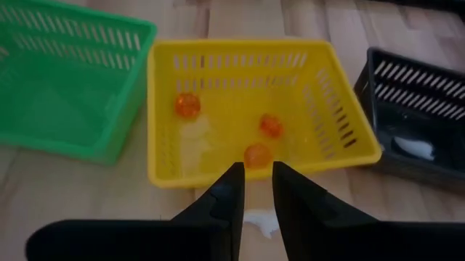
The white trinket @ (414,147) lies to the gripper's right.
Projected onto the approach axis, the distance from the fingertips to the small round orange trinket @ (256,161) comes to 3 in.
